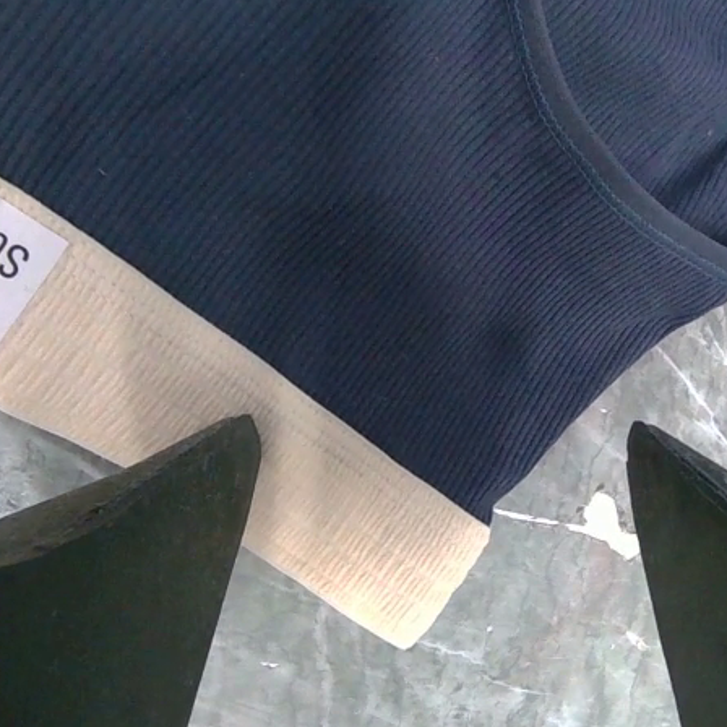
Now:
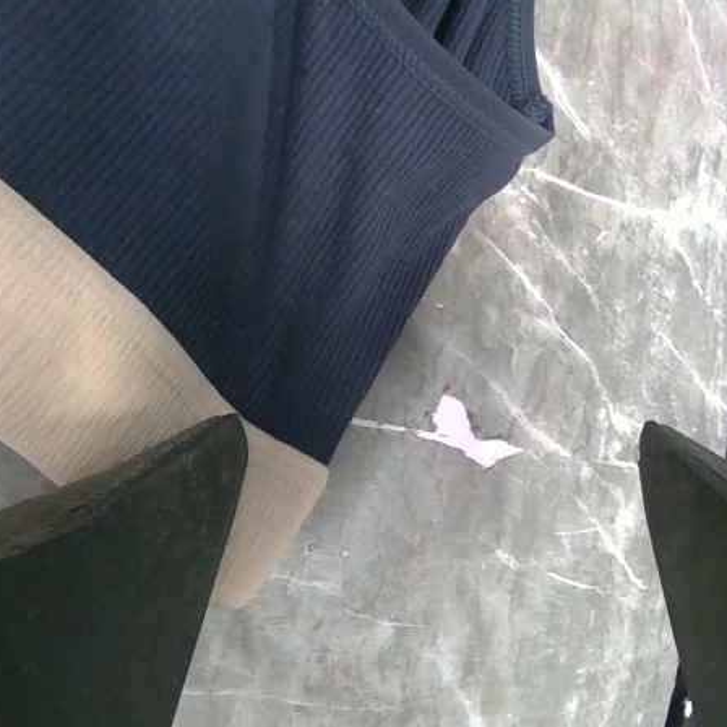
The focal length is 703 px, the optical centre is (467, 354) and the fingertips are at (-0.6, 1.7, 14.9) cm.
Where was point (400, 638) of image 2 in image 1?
[528, 703]
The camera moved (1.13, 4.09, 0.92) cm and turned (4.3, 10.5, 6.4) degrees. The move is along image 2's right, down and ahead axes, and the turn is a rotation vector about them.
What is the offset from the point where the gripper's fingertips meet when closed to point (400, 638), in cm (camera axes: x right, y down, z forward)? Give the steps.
In image 1: (528, 703)
Lens distortion: small
Corrected for the turn = (528, 703) rotated by (-4.3, -10.5, -6.4) degrees = (442, 768)
Shift in y = 768 - 638 = 130 px
Pixels from centre = 768 - 354 = 414 px
Depth = (focal length * move down - pixels from centre * move ahead) / shift = (703 * 4.09 - 414 * 0.92) / 130 = (2875.27 - 380.88) / 130 = 2494.39 / 130 = 19.2 cm
Right of the camera = (x - centre x) * depth / focal length = (400 - 467) * 19.2 / 703 = -1.8 cm
Down from the camera = (y - centre y) * depth / focal length = (638 - 354) * 19.2 / 703 = 7.8 cm
Offset = (right, down, depth) - fingertips = (-1.8, 7.8, 19.2) - (-0.6, 1.7, 14.9) = (-1.2, 6.1, 4.3) cm
Between the fingers? no
